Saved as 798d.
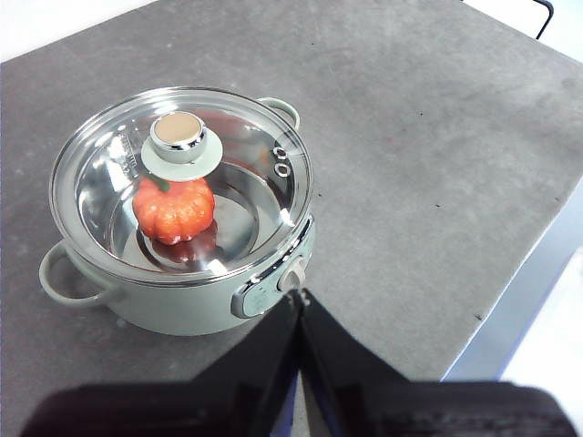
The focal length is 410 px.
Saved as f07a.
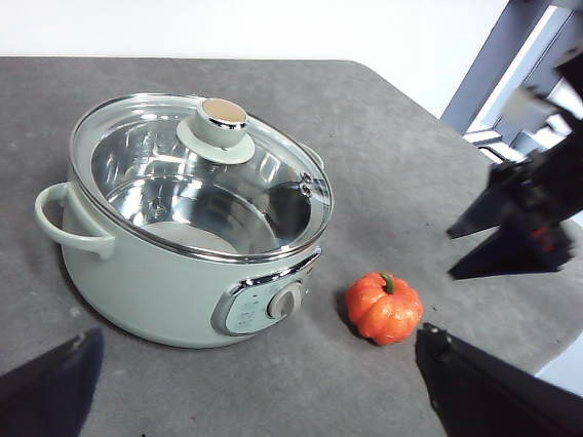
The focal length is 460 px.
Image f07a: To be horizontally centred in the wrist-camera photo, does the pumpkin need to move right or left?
left
